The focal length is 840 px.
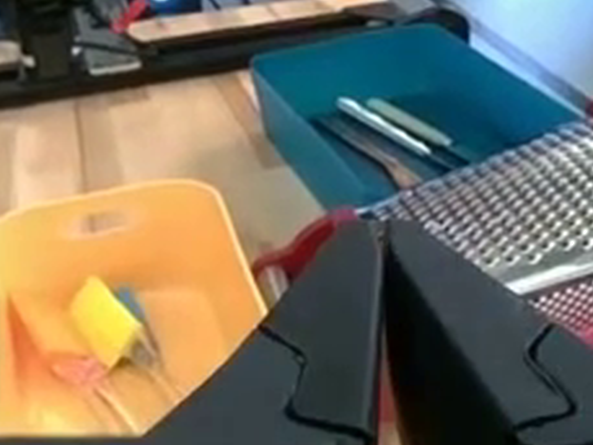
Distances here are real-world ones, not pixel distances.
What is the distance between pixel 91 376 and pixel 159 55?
17.33 inches

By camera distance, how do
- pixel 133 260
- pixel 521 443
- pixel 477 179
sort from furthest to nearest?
pixel 133 260
pixel 477 179
pixel 521 443

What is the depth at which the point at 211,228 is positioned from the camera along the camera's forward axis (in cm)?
52.1

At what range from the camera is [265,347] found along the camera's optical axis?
73mm

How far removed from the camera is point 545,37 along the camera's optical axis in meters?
2.98

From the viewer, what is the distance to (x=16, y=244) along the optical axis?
1.684 feet

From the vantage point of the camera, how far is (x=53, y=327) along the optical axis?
20.71 inches

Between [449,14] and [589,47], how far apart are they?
224.1 centimetres

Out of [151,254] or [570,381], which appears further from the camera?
[151,254]

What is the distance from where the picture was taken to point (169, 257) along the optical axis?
1.804ft

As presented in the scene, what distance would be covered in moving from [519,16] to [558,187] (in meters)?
2.89

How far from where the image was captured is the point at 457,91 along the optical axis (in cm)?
75.0

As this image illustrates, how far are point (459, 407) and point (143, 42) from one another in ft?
2.78

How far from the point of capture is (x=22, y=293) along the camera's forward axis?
0.52 m

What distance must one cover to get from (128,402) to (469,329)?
0.43 meters

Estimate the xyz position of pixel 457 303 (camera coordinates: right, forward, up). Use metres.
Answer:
(0.015, 0.081, -0.007)

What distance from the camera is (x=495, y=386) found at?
6.6 centimetres

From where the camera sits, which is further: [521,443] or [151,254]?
[151,254]

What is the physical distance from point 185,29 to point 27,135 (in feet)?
0.80

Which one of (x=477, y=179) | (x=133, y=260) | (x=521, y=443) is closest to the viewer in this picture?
(x=521, y=443)

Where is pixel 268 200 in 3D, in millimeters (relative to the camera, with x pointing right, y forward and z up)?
(-22, 655, 19)

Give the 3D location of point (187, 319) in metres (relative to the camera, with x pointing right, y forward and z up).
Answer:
(-0.067, 0.535, -0.058)
